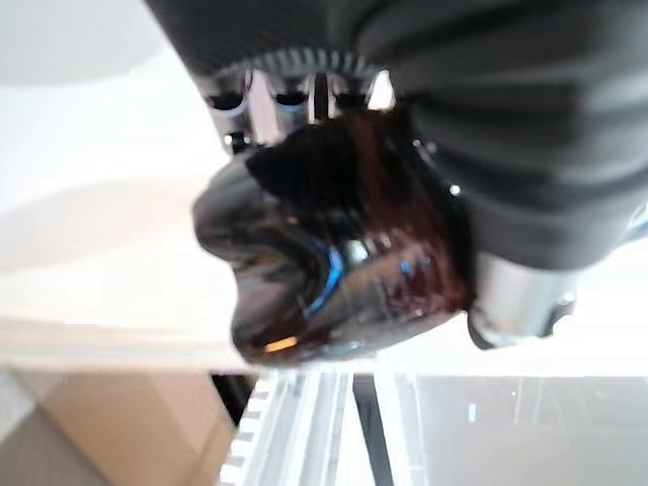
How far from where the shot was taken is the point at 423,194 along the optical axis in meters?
0.080

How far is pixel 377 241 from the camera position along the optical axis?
7.9cm

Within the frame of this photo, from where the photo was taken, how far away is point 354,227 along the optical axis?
79 mm

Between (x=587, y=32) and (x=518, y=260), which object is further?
(x=518, y=260)

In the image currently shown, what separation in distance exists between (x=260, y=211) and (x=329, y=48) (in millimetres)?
38

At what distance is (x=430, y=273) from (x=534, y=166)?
0.035 meters

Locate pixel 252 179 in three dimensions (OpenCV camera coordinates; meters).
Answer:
(-0.020, -0.021, 0.080)

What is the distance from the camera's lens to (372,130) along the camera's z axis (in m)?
0.081

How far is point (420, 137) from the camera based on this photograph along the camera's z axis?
0.218ft

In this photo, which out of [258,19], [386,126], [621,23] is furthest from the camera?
[386,126]

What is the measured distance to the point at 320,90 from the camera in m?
0.158

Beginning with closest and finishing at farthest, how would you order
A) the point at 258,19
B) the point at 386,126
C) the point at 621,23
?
the point at 621,23
the point at 258,19
the point at 386,126

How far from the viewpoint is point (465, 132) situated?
0.055 metres

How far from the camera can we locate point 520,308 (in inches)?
3.04

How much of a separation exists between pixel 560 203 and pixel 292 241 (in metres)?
0.054

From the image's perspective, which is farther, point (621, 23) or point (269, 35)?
point (269, 35)

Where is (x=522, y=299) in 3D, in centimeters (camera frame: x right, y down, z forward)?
(4.5, 0.9, 7.5)

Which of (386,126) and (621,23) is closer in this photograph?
(621,23)

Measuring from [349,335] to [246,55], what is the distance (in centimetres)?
7.0

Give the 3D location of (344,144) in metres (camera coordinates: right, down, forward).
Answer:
(0.003, -0.029, 0.080)

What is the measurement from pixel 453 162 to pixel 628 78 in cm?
2.6

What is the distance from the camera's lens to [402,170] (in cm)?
8.0

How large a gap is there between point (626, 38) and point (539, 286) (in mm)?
47
